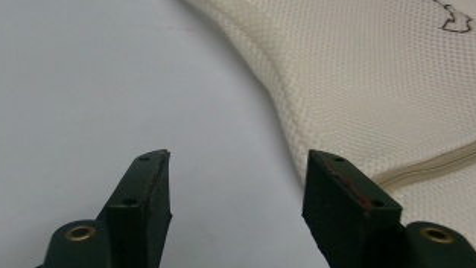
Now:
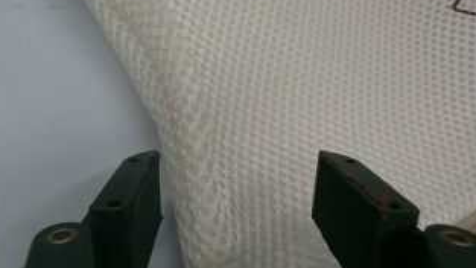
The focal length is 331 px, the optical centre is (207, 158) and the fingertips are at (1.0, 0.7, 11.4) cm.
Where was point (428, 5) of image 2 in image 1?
[424, 29]
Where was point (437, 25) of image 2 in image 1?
[432, 40]
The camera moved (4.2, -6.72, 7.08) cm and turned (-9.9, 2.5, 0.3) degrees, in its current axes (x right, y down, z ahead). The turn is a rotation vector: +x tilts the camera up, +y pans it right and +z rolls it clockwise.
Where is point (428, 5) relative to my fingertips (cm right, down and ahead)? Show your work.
Same point in image 1: (424, 29)
Lens distortion: small
Corrected for the turn = (424, 29) rotated by (9.9, -2.5, -0.3) degrees = (421, -39)
Disparity in y = -39 - 5 = -44 px
Pixels from centre = -39 - 158 = -197 px
Depth = (focal length × move down - pixels from centre × move ahead) / disparity = (331 × (-6.72) - (-197) × 7.08) / (-44) = (-2224.32 - (-1394.76)) / (-44) = -829.56 / (-44) = 18.9 cm
Right of the camera ≈ 12.8 cm
Down from the camera ≈ -8.8 cm
Offset = (right, down, depth) - fingertips = (12.8, -8.8, 18.9) - (1.0, 0.7, 11.4) = (11.8, -9.5, 7.5) cm
Between the fingers? no
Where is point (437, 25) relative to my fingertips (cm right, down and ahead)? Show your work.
Same point in image 1: (432, 40)
Lens distortion: small
Corrected for the turn = (432, 40) rotated by (9.9, -2.5, -0.3) degrees = (428, -26)
Disparity in y = -26 - 25 = -51 px
Pixels from centre = -26 - 158 = -184 px
Depth = (focal length × move down - pixels from centre × move ahead) / disparity = (331 × (-6.72) - (-184) × 7.08) / (-51) = (-2224.32 - (-1302.72)) / (-51) = -921.6 / (-51) = 18.1 cm
Right of the camera ≈ 12.8 cm
Down from the camera ≈ -7.3 cm
Offset = (right, down, depth) - fingertips = (12.8, -7.3, 18.1) - (1.0, 0.7, 11.4) = (11.8, -8.0, 6.7) cm
Between the fingers? no
